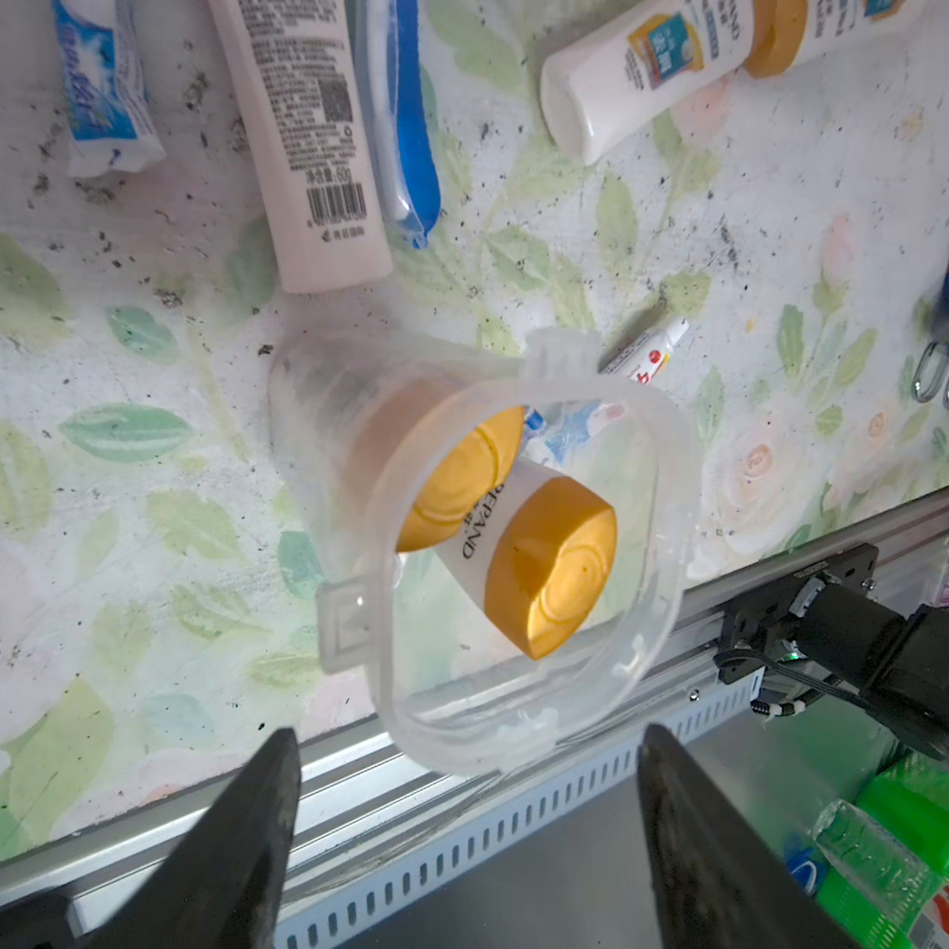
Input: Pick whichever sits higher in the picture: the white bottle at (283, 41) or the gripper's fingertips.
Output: the white bottle at (283, 41)
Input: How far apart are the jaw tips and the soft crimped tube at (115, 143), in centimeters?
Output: 17.6cm
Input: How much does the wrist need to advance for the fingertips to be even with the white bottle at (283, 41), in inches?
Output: 4.9in
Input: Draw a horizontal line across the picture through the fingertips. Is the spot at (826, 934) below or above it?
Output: below
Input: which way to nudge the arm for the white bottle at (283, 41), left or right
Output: left
